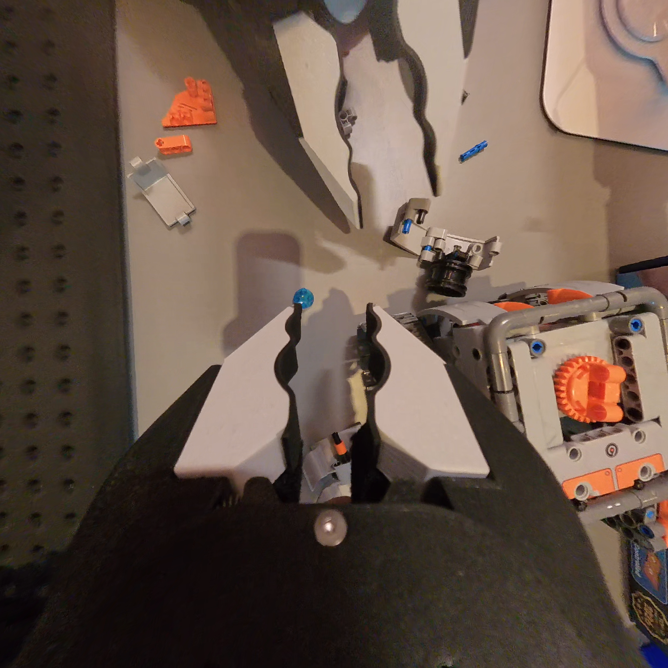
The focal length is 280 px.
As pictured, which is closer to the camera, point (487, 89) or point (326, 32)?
point (326, 32)

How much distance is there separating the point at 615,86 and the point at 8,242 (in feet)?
1.586

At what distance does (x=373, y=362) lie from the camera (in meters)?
0.112

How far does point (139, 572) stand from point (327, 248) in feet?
0.689

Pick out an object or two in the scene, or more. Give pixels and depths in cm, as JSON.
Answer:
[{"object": "smooth beige tabletop", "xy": [216, 253], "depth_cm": 21.5}]

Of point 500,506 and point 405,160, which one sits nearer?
point 500,506

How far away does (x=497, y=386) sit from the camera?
118 mm

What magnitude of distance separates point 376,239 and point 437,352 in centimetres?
10.7

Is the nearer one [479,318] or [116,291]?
[479,318]

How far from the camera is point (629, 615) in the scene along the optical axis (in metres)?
0.255

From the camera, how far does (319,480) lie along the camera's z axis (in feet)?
0.696

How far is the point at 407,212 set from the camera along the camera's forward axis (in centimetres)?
20.0

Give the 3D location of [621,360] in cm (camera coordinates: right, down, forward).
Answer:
(13.2, 1.2, 12.9)

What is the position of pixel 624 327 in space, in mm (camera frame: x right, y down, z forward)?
(129, -3, 124)

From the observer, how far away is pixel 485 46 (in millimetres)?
234

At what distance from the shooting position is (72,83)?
18.4cm

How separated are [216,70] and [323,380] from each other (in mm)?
251

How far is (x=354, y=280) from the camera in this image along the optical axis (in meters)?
0.226
